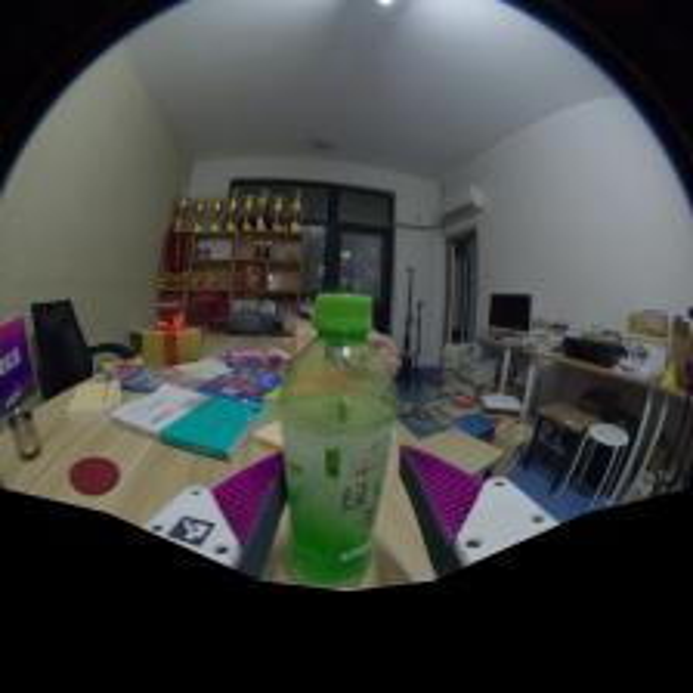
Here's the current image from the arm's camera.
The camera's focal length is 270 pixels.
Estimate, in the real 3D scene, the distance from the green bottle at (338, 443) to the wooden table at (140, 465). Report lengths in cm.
Just about 32.1 cm.
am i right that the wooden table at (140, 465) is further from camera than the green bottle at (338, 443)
yep
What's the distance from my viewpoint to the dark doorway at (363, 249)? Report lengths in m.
3.479 m or so.
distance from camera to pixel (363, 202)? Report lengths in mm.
About 3373 mm.
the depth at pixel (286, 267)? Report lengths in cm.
Approximately 311.5 cm.
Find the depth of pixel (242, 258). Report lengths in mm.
About 2892 mm from the camera.
